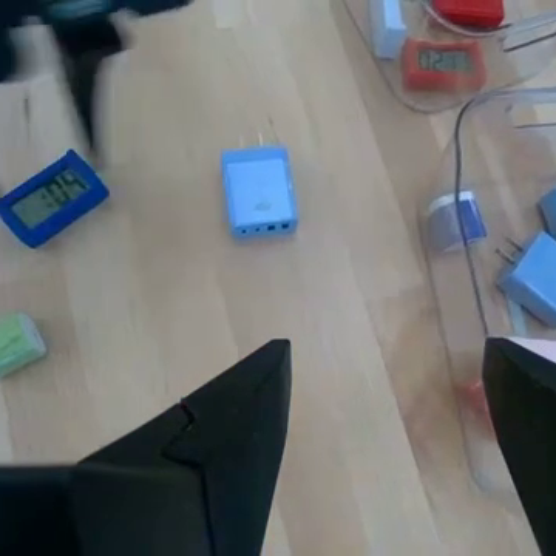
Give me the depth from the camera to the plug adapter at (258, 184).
34.1 centimeters
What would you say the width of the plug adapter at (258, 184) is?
4.5 centimeters
